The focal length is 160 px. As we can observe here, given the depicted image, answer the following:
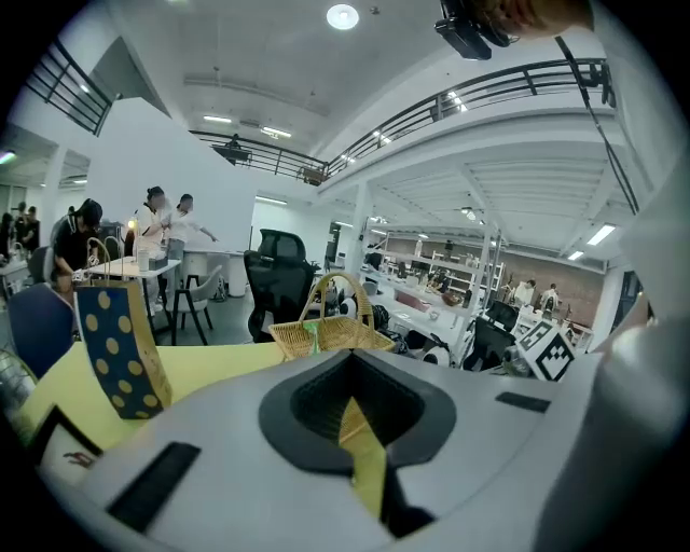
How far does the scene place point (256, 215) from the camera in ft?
15.509

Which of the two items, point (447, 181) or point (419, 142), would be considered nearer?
point (419, 142)

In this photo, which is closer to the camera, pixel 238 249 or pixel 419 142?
pixel 419 142

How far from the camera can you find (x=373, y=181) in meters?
2.643

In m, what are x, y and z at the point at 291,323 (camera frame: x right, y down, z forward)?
(-0.112, 0.105, 0.314)

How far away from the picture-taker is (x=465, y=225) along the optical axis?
137.6cm

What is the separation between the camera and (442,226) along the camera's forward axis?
1.651 meters

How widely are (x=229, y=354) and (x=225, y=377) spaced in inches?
4.19

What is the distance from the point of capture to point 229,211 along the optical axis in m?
2.430

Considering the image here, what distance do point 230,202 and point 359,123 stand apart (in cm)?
448.8

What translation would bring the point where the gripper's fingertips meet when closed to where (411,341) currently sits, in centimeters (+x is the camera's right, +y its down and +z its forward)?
(94.2, 95.9, 209.5)

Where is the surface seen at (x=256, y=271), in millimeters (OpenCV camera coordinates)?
(-576, -9, 959)

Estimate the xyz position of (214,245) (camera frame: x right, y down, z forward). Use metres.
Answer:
(-2.230, -0.461, 2.284)

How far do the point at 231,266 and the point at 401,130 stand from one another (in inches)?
148.14

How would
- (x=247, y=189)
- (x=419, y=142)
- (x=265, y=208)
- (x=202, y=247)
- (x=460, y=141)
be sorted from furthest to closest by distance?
(x=265, y=208), (x=247, y=189), (x=202, y=247), (x=419, y=142), (x=460, y=141)

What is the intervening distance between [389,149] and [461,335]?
260.4 cm

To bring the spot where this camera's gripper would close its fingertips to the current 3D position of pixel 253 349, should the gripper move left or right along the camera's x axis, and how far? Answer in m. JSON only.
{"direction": "left", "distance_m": 0.328}

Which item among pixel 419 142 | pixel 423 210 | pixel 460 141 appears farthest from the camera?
pixel 423 210

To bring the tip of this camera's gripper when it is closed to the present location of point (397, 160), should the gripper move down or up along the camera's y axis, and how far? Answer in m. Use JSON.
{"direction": "up", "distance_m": 1.692}

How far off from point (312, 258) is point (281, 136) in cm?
540.5

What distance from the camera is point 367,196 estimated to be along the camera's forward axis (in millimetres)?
2785

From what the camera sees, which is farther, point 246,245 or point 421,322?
point 246,245

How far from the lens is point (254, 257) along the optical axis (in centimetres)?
92.3

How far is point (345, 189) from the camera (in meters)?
3.322

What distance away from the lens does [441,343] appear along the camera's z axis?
1.291 meters

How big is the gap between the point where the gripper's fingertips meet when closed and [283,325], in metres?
0.240

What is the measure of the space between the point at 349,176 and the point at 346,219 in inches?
135.03
